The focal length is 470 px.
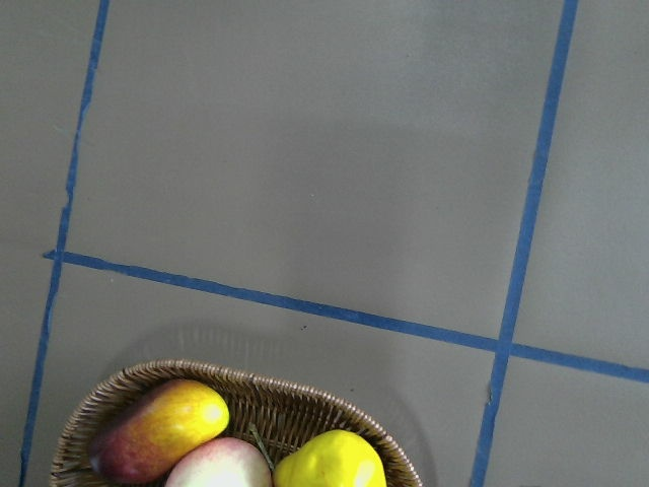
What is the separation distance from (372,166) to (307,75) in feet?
0.316

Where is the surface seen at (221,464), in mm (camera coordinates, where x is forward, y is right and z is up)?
(341, -76, -162)

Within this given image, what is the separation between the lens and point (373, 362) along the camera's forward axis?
385 millimetres

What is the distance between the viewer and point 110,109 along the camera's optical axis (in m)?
0.432

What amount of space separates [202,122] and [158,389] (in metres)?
0.227

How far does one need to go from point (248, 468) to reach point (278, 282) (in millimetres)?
144

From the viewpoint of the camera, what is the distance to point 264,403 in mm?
383

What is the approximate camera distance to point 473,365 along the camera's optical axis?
37.1 cm

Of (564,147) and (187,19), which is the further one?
(187,19)

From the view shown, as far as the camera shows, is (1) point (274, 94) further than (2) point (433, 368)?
Yes

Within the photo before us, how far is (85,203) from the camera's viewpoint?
436mm

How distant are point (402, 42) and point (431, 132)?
0.258ft

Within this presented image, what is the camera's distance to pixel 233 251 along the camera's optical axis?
40.8cm

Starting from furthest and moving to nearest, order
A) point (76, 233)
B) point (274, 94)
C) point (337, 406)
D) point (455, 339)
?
1. point (76, 233)
2. point (274, 94)
3. point (455, 339)
4. point (337, 406)

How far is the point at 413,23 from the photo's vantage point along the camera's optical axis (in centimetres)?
38.2

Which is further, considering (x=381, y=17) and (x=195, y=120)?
(x=195, y=120)

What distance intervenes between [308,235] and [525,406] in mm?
218

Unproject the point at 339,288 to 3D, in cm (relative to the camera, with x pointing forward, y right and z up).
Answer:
(39.1, 1.1, -3.9)

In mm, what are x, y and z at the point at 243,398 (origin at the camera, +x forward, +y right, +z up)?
(386, -67, -129)

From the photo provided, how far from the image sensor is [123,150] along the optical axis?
1.407 ft

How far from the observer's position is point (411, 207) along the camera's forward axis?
0.381 metres

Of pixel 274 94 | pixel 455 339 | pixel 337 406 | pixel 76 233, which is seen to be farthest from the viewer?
pixel 76 233

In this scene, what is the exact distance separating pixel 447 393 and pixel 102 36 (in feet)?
1.442
